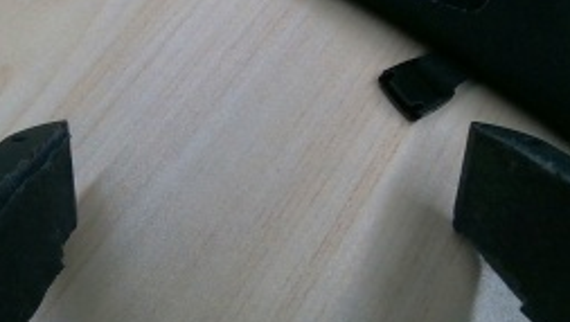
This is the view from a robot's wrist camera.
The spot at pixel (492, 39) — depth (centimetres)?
12.2 cm.

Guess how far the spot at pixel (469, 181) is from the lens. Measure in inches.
Roughly 3.6 in from the viewpoint.

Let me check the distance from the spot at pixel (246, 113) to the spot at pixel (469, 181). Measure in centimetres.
About 5.1 cm, straight-line.

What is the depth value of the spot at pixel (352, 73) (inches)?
Estimated at 4.9 in.

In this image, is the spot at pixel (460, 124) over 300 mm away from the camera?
No

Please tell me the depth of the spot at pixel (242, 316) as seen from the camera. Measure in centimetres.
The camera is 9.9 cm from the spot at pixel (242, 316).

